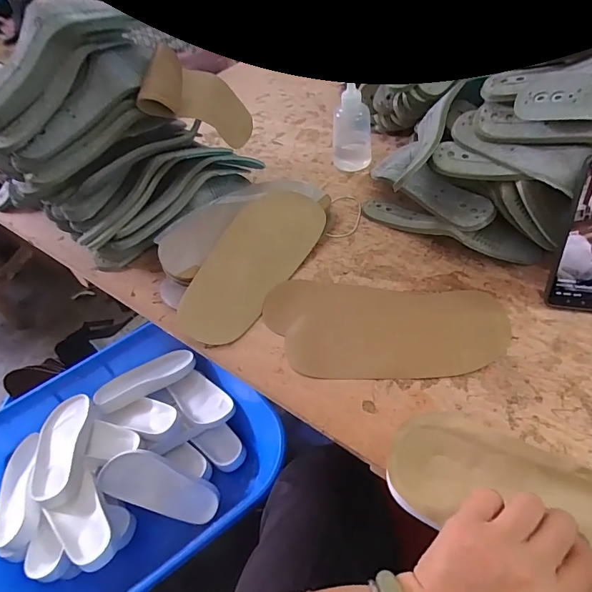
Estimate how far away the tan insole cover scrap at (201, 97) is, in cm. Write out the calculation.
Opposite edges: (142, 80), (253, 124)
Actual span ≈ 16.3 cm
Apparent span = √((253 − 142)² + (124 − 80)²) = 119 px
Focal length ≈ 400 px
Depth = focal length × actual span ÷ apparent span = 400 × 16.3 ÷ 119 = 54.8 cm
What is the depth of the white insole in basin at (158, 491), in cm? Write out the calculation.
Opposite edges: (102, 466), (218, 507)
Actual span ≈ 24.7 cm
Apparent span = √((218 − 102)² + (507 − 466)²) = 123 px
Depth = focal length × actual span ÷ apparent span = 400 × 24.7 ÷ 123 = 80.3 cm
